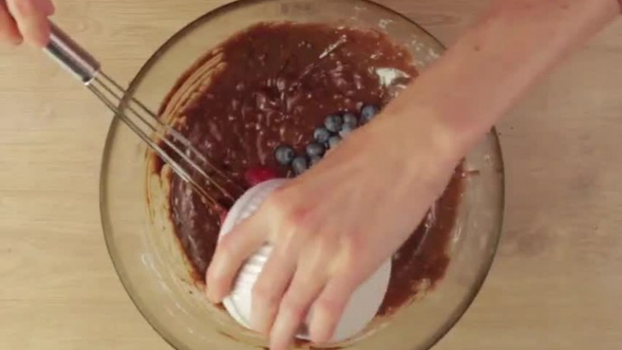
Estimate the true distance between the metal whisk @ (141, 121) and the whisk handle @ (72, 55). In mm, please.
~97 millimetres

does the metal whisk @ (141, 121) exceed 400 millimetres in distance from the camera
Yes

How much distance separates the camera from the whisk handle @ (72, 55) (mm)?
812 millimetres from the camera.

